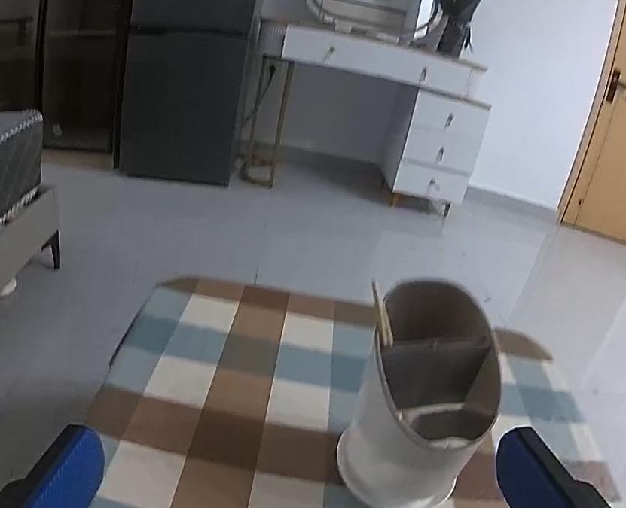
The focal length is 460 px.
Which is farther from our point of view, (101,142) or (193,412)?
(101,142)

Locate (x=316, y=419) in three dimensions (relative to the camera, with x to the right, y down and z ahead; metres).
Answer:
(0.004, 0.168, 0.451)

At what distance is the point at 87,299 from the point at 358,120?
1.705 meters

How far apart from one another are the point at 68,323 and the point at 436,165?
1599 millimetres

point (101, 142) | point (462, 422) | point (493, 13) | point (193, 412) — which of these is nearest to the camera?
point (462, 422)

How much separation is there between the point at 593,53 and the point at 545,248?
1.223 m

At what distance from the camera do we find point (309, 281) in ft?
4.563

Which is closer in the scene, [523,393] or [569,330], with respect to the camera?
[523,393]

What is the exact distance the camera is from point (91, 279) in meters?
1.176

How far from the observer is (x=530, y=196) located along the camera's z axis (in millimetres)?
2579

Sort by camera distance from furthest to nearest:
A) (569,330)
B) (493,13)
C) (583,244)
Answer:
(583,244), (493,13), (569,330)

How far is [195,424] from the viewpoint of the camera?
413mm

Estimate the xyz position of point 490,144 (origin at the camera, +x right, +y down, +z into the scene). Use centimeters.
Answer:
(98.3, -62.4, 241.9)

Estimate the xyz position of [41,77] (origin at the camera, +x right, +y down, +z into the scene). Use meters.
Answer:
(-1.189, -0.823, 1.707)

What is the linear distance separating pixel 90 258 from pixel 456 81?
61.06 inches

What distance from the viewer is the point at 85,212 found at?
5.009 ft

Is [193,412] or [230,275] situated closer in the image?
[193,412]

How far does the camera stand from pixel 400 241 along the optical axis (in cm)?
181.2

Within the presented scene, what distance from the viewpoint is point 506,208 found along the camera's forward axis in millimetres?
2568

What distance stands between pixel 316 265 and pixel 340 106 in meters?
1.157

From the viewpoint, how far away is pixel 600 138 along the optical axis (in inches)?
93.79

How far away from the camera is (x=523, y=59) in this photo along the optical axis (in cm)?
217.9

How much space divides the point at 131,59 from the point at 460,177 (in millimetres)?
1490
